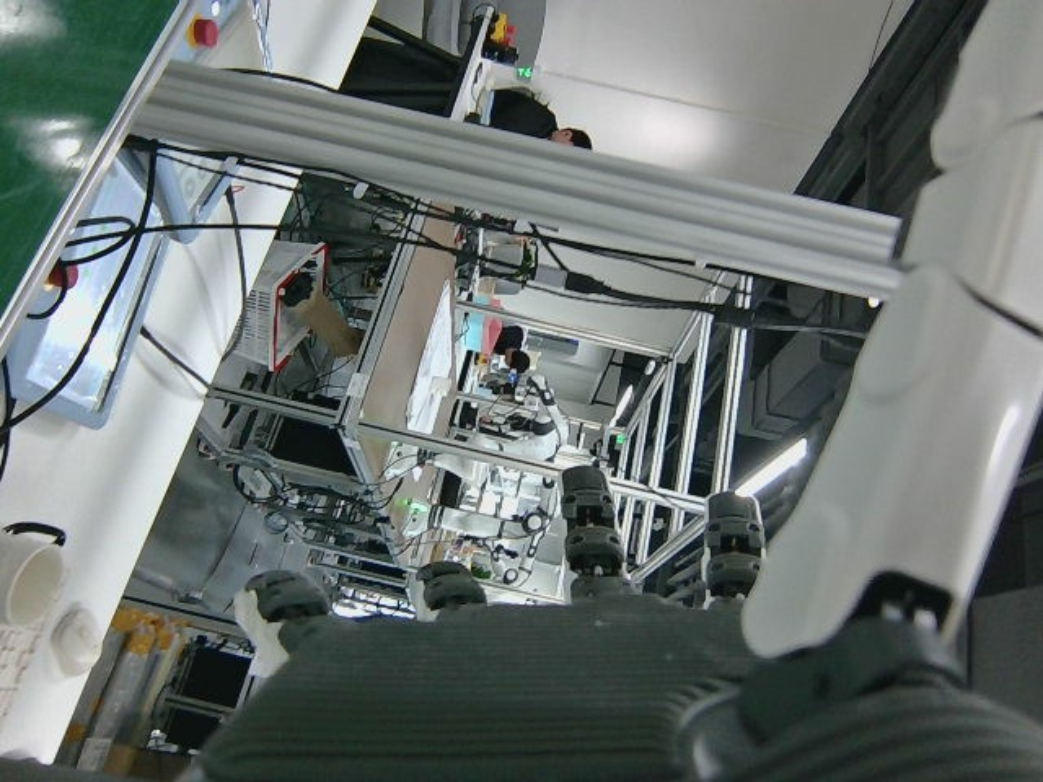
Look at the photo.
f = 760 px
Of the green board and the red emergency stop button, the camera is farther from the red emergency stop button.
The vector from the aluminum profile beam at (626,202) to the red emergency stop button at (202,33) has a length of 53.0 centimetres.
